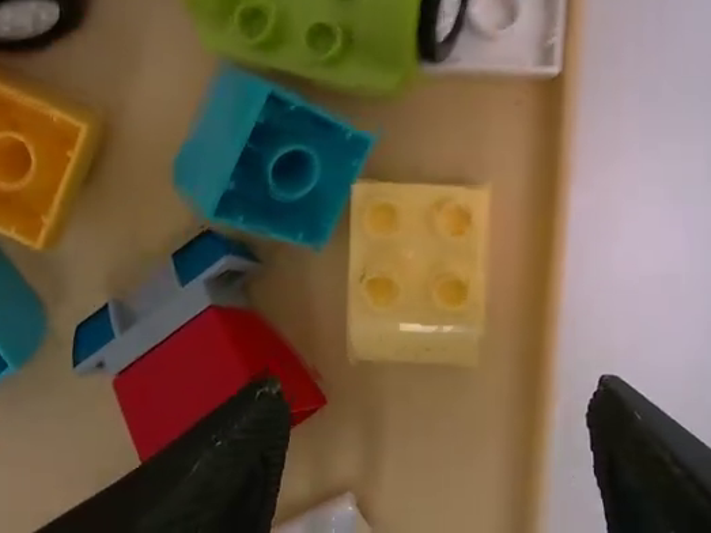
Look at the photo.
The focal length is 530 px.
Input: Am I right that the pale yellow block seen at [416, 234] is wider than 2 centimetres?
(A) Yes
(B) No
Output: A
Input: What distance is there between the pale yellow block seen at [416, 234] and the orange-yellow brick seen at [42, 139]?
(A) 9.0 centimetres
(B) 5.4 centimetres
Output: A
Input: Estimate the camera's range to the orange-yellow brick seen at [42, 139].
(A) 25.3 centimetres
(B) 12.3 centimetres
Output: B
